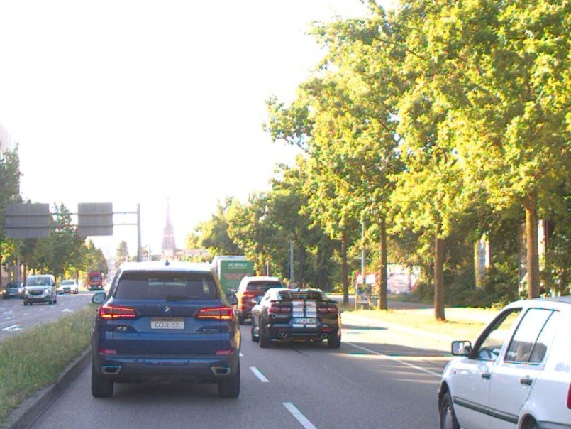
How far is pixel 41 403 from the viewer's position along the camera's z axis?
42.7ft

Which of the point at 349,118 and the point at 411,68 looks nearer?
the point at 411,68

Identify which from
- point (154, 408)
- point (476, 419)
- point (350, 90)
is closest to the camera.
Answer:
point (476, 419)

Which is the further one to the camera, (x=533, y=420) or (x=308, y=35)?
(x=308, y=35)

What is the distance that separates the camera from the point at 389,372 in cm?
1957

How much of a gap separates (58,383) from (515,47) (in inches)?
427

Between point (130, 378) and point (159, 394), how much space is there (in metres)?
1.82

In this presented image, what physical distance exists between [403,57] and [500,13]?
5.47 metres

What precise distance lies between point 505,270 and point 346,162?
15081 millimetres

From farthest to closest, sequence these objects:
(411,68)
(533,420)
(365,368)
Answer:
(411,68) → (365,368) → (533,420)

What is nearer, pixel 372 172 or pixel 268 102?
pixel 372 172

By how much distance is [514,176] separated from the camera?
2602 cm

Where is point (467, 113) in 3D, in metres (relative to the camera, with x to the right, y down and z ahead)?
(4.05, -2.13, 26.15)

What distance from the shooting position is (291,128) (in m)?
49.2

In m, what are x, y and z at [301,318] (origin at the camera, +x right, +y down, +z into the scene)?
(0.35, 2.20, 25.53)

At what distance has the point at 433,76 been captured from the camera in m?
27.6

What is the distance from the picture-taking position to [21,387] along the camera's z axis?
13.7 metres

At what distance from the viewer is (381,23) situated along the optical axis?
27.9 meters

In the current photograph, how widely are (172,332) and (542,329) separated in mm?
6085

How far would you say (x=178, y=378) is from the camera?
13.9 metres

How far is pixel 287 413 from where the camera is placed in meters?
13.5

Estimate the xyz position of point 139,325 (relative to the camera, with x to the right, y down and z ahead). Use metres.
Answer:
(-1.78, 1.29, 13.83)

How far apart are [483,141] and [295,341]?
21.6 ft
